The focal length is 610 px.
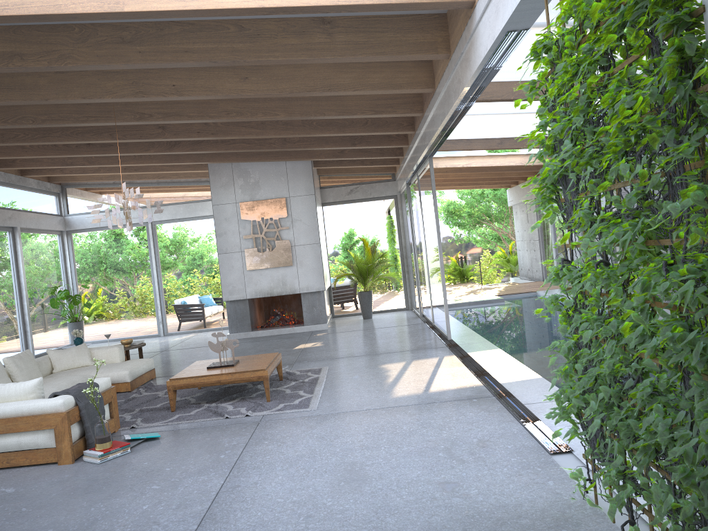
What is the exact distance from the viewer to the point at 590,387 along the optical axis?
2894 millimetres

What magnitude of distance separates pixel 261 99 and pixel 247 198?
4336 mm

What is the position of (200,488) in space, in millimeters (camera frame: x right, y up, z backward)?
(-1011, -1466, -4030)

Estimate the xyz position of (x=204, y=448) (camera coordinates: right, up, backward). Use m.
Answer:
(-1.20, -1.47, -4.93)

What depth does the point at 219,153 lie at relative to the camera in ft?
37.7

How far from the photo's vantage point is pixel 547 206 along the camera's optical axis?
298cm

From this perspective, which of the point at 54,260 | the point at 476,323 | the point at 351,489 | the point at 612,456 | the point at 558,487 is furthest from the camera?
the point at 54,260

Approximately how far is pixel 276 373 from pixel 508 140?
7.64 m

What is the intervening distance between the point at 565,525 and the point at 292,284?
9.45 meters

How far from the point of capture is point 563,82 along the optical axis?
2693mm

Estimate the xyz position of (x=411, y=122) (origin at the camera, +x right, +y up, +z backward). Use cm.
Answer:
(86, 213, -911)

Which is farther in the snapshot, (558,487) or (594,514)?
(558,487)

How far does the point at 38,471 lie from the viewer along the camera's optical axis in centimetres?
477

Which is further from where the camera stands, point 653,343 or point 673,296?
point 653,343

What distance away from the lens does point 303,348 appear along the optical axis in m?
9.84

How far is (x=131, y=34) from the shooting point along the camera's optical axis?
18.4 ft

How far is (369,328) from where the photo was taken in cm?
1152

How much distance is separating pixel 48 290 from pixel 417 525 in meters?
12.2

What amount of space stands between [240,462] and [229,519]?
1.00 metres

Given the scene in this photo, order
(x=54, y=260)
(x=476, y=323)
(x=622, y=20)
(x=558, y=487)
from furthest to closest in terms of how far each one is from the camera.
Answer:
(x=54, y=260)
(x=476, y=323)
(x=558, y=487)
(x=622, y=20)

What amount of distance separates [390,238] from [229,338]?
175 inches

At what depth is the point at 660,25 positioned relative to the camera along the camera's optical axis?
1.75m
